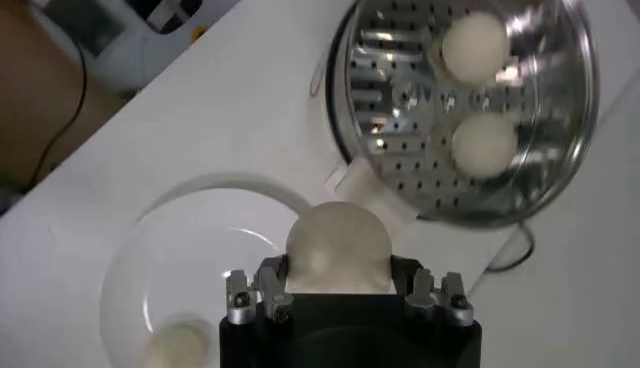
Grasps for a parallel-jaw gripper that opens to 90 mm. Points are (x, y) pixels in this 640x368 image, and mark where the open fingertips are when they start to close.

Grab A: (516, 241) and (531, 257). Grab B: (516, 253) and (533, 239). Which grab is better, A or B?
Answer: A

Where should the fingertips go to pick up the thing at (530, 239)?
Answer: [[513, 247], [521, 267]]

